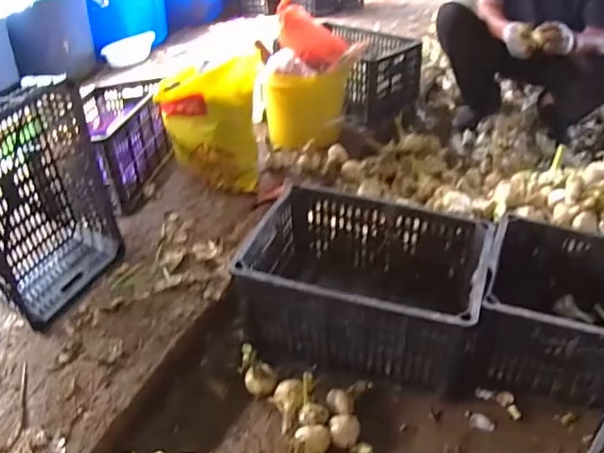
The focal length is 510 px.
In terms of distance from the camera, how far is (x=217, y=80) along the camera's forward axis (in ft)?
3.992

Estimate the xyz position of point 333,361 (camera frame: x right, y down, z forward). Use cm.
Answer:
(5.6, 25.4, 94.8)

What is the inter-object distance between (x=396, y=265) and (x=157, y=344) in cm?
54.2

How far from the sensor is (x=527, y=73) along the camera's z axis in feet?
5.521

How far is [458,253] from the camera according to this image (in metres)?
1.036

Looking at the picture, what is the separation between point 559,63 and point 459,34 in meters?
0.359

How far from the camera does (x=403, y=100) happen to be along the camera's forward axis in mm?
1610

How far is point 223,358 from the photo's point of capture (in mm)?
1035

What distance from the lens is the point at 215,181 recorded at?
1.326 meters

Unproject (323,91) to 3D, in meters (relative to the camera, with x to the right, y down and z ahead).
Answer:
(0.049, -0.389, 1.442)

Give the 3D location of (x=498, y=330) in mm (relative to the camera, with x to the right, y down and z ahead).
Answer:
(345, 181, 842)

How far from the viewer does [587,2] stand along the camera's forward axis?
4.825ft

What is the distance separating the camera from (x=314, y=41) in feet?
4.494

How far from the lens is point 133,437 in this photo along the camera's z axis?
2.942ft
